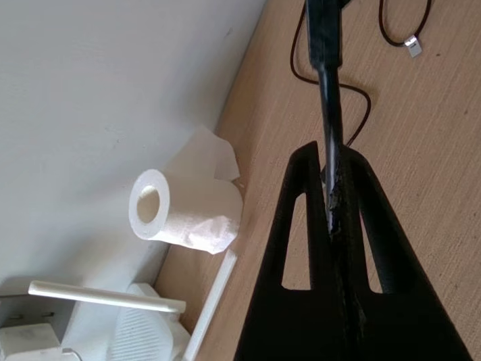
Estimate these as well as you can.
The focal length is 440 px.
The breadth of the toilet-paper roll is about 11.0 centimeters.
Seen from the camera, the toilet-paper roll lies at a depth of 44.4 centimeters.
